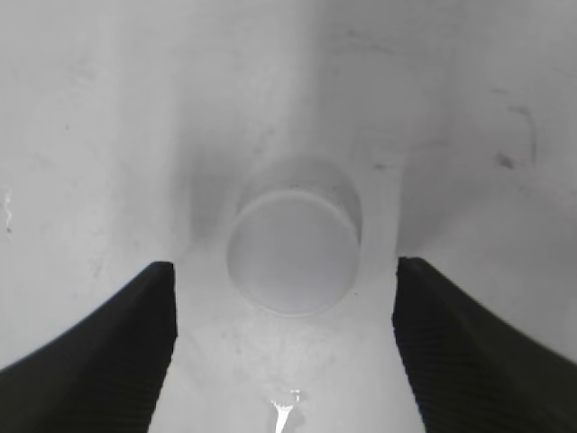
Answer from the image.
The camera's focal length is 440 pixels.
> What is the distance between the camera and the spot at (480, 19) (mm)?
120 mm
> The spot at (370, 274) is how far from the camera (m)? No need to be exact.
0.14 m
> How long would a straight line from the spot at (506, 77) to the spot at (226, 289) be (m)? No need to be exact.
0.10 m
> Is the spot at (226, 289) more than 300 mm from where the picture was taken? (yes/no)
no
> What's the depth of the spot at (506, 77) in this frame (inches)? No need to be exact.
5 in
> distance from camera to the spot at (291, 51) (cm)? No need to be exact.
13 cm
